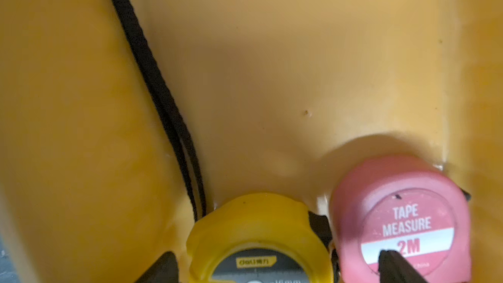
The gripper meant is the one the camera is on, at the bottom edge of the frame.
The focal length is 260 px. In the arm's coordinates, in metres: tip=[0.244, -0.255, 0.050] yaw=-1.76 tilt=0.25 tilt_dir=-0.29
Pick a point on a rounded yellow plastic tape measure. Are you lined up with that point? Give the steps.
Rounded yellow plastic tape measure: at (261, 282)
Going straight down, the gripper lands at: (276, 264)
Offset right in the image ≈ -0.006 m
Offset up in the image ≈ -0.007 m
Image right, in the arm's axes = (cos(yaw), sin(yaw)) = (cos(-1.76), sin(-1.76)) = (-0.188, -0.982)
Image up, in the arm's axes = (-sin(yaw), cos(yaw)) = (0.982, -0.188)
Move = offset right × image right + offset up × image up = -0.006 × (-0.188, -0.982) + (-0.007) × (0.982, -0.188) = (-0.006, 0.007) m
Goal = tip + move = (0.244, -0.255) + (-0.006, 0.007) = (0.238, -0.248) m
Length of the move = √((-0.006)² + 0.007²) = 0.009 m
Lined up (within 0.02 m)? 0.009 < 0.02, so yes
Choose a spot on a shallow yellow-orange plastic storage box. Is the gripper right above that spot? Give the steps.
Shallow yellow-orange plastic storage box: at (352, 31)
Going straight down, the gripper lands at: (276, 264)
Offset right in the image ≈ 0.034 m
Offset up in the image ≈ 0.083 m
Image right, in the arm's axes = (cos(yaw), sin(yaw)) = (cos(-1.76), sin(-1.76)) = (-0.188, -0.982)
Image up, in the arm's axes = (-sin(yaw), cos(yaw)) = (0.982, -0.188)
Move = offset right × image right + offset up × image up = 0.034 × (-0.188, -0.982) + 0.083 × (0.982, -0.188) = (0.075, -0.049) m
Goal = tip + move = (0.244, -0.255) + (0.075, -0.049) = (0.319, -0.304) m
Length of the move = √(0.075² + (-0.049)²) = 0.090 m
Lined up (within 0.02 m)? 0.090 ≥ 0.02, so no
